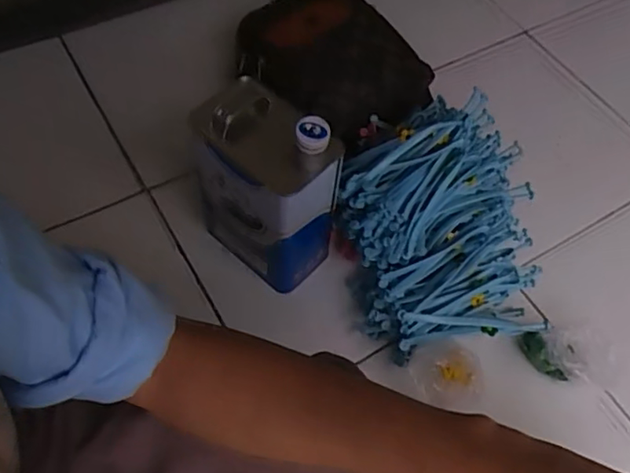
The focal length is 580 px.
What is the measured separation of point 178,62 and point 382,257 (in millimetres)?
554

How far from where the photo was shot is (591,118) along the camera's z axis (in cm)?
104.6

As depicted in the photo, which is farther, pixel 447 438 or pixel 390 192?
pixel 390 192

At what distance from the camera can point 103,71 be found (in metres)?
0.996

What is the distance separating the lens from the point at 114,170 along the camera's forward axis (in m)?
0.909

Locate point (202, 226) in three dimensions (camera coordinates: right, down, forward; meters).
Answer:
(-0.165, -0.014, 0.855)

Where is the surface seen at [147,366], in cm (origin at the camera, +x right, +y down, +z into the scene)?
(-9.1, 7.1, 31.7)

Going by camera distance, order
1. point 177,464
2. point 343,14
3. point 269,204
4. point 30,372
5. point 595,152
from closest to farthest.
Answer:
point 30,372 → point 177,464 → point 269,204 → point 343,14 → point 595,152

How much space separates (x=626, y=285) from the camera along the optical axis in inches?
34.93

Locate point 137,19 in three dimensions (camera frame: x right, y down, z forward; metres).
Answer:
(-0.315, -0.386, 1.038)

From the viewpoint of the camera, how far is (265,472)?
350 millimetres

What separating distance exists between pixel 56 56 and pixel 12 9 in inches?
3.66

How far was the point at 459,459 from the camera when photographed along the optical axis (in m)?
0.284

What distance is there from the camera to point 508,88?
1064 mm

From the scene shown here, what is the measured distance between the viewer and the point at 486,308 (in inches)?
31.84

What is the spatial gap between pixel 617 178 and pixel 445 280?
1.412 ft

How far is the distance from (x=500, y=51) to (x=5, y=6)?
0.858 m

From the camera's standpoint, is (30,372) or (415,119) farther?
(415,119)

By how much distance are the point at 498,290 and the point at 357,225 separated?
20.3cm

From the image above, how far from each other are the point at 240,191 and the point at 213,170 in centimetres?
5.7

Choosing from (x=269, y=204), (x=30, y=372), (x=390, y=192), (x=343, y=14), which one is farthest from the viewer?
(x=343, y=14)

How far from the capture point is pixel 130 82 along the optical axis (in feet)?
3.240
